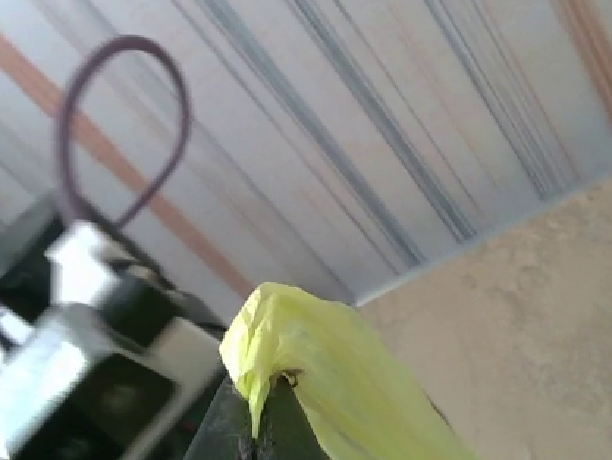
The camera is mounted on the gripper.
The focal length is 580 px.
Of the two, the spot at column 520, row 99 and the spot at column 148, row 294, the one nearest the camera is the spot at column 148, row 294.
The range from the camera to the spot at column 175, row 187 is 73 centimeters.
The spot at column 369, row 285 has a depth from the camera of 84 centimeters.
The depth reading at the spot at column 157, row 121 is 68 centimeters.
